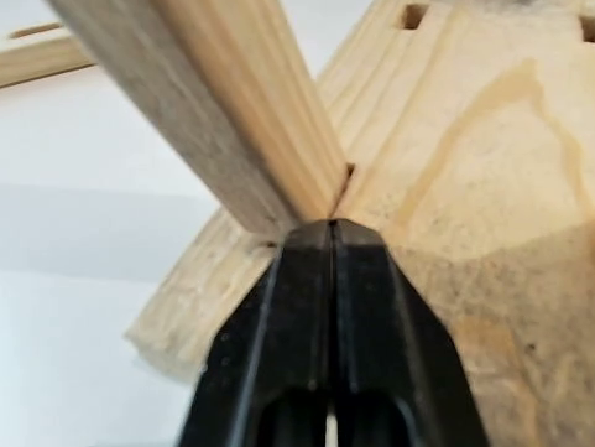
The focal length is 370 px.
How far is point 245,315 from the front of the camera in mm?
65

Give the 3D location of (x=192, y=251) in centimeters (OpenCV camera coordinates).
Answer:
(-3.0, 0.8, 10.8)

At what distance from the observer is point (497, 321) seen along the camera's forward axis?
8.1 centimetres

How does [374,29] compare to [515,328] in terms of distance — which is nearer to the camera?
[515,328]

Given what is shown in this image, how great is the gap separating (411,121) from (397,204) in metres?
0.037

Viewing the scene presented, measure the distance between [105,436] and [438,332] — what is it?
3.29 inches

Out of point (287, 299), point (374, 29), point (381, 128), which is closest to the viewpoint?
point (287, 299)

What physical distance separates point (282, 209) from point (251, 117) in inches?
1.00

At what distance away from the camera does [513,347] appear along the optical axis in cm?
7.7

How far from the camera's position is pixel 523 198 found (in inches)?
3.96

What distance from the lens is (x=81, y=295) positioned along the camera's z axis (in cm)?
12.1

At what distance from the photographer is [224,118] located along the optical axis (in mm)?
71

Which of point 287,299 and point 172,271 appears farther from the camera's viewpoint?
point 172,271

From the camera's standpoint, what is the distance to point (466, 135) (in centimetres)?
11.8

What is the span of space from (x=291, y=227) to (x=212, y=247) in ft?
0.083

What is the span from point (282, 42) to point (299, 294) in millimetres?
54

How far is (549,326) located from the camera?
0.079 m

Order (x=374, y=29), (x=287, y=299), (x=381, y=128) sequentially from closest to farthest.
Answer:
1. (x=287, y=299)
2. (x=381, y=128)
3. (x=374, y=29)

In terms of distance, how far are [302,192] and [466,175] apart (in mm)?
52

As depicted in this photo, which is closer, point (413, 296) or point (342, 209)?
point (413, 296)

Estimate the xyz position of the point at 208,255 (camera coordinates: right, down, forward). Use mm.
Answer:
(-25, 9, 106)

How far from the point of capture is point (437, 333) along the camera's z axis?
6.1 cm

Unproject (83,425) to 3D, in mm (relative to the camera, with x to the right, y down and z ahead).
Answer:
(-52, 49, 96)
